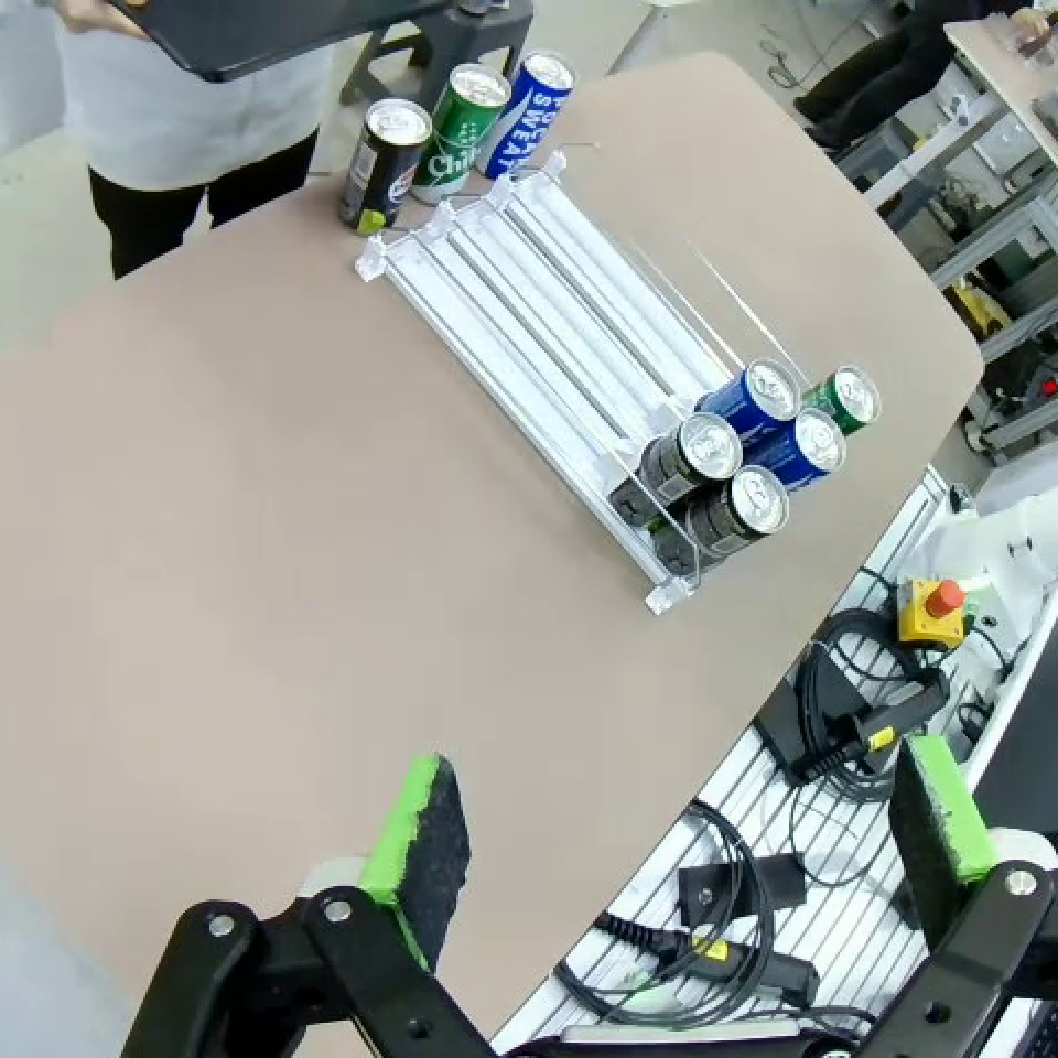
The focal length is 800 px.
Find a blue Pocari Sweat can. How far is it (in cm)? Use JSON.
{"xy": [759, 397], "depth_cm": 57.6}
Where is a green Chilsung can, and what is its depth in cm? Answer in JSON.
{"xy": [474, 98], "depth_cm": 55.2}
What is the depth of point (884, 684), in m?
0.940
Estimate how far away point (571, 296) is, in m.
0.696
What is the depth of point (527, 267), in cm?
68.2
